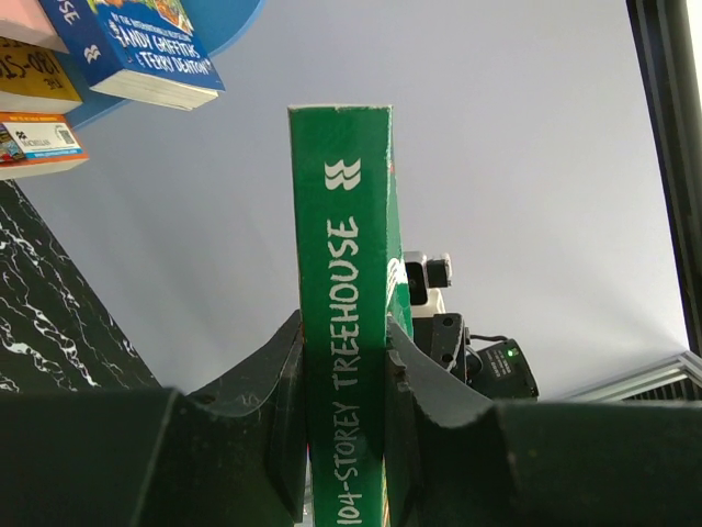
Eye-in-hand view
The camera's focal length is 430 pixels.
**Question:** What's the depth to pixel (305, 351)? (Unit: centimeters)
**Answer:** 10.8

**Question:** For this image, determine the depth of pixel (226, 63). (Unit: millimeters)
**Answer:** 626

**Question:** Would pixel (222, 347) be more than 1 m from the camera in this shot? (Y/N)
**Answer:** N.

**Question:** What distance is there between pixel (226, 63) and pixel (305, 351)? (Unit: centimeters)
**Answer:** 63.4

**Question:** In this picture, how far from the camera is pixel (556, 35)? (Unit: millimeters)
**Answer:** 602

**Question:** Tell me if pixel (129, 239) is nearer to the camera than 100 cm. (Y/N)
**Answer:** Y.

